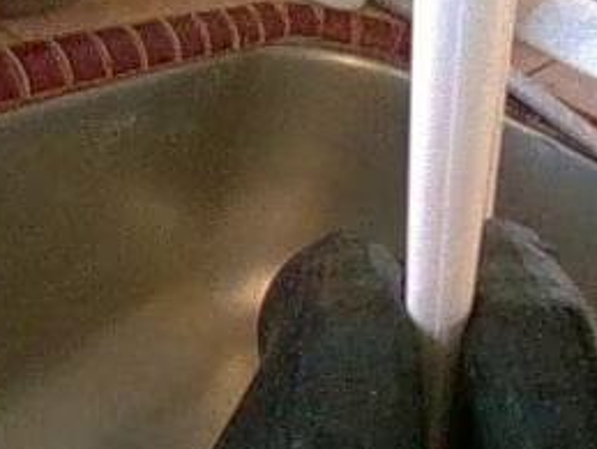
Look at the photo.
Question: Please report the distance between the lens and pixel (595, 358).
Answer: I'd estimate 2.7 in.

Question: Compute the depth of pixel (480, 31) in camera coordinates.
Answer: Roughly 2.6 in from the viewpoint.

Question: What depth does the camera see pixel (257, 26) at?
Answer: Its depth is about 15.5 in.

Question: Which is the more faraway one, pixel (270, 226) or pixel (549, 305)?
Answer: That would be pixel (270, 226).

